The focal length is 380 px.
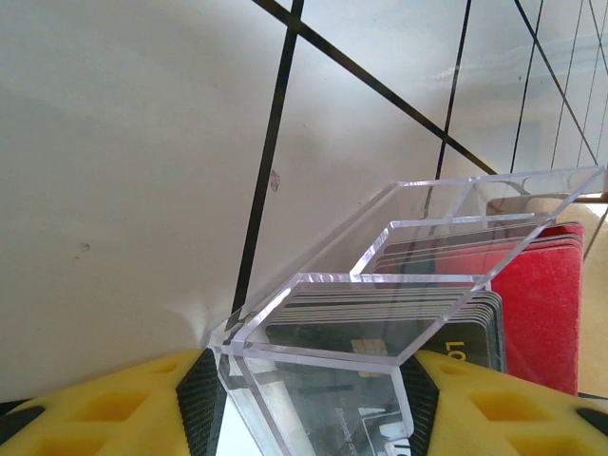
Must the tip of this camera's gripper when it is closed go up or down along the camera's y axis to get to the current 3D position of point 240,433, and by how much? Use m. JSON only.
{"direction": "down", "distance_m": 0.025}

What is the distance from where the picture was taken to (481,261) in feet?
0.298

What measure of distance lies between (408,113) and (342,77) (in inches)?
1.68

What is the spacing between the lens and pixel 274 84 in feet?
0.333

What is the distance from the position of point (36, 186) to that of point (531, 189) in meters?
0.130

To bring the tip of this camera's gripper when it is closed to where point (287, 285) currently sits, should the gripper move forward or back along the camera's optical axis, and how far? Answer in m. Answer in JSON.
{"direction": "forward", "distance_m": 0.018}

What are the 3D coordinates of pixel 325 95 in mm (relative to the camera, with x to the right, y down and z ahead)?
(7, -42, 116)

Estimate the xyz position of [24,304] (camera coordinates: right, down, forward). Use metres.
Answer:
(-0.051, 0.014, 0.068)

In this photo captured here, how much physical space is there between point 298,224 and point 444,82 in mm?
106

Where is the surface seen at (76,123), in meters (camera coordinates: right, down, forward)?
(-0.043, -0.020, 0.070)

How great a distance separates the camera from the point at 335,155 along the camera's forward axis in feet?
0.402

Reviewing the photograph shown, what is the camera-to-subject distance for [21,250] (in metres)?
0.067

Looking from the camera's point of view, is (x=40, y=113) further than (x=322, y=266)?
No

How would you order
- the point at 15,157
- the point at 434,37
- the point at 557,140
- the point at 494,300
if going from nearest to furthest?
1. the point at 15,157
2. the point at 494,300
3. the point at 434,37
4. the point at 557,140

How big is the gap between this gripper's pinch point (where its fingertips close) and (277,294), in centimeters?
2.3

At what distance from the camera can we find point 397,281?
0.095 meters

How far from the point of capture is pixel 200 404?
3.37 inches

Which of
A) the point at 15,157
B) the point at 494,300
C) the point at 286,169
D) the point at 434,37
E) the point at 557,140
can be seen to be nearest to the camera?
the point at 15,157

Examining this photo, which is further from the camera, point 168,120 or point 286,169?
point 286,169

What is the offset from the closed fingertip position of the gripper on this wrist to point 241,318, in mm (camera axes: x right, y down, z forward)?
(-18, -10, 10)

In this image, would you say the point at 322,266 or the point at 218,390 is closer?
the point at 218,390

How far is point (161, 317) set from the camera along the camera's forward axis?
0.285 ft

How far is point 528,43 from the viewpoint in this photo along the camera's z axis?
23.9 cm

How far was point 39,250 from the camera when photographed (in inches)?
2.70

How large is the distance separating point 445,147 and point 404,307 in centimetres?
11.5

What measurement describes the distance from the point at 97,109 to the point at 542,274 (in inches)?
4.40
